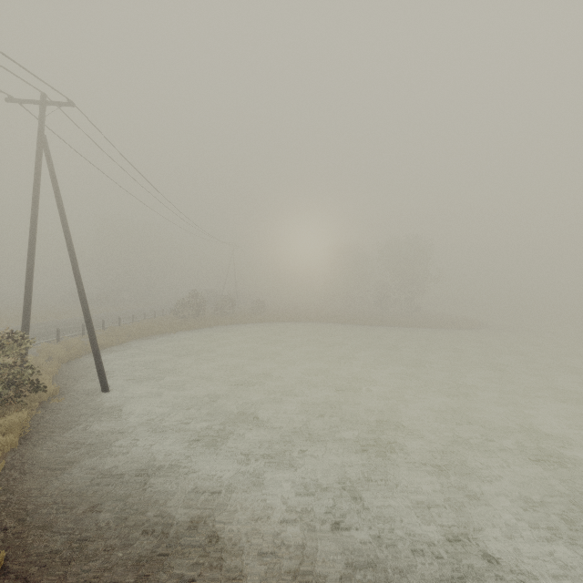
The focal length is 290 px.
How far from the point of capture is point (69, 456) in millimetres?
7809

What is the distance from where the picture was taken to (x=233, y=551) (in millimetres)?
5250

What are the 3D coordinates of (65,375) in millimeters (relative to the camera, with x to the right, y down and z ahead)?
(-11054, 4115, 14234)

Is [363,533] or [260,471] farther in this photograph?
[260,471]

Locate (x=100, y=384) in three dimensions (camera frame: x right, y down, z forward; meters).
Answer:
(-8.05, 3.94, 12.29)

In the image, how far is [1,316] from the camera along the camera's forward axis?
1163 inches

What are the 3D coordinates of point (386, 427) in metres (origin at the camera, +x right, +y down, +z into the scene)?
(3.49, 4.99, 10.67)

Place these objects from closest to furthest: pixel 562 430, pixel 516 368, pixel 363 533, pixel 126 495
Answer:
pixel 363 533 < pixel 126 495 < pixel 562 430 < pixel 516 368

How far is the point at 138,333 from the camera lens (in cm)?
2439

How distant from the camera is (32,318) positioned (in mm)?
31031

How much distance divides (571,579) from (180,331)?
28472 millimetres

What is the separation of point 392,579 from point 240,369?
1311cm

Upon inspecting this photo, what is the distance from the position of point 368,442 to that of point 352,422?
1437 millimetres

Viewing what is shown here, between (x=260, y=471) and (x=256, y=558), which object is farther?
(x=260, y=471)

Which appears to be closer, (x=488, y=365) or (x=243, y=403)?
(x=243, y=403)

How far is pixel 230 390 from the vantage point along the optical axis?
1362cm

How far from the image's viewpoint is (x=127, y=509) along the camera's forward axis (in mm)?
6102

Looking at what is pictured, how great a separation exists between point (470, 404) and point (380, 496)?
8.81 meters

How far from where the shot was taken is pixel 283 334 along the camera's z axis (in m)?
30.0

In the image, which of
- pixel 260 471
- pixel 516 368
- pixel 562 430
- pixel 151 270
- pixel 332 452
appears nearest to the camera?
pixel 260 471
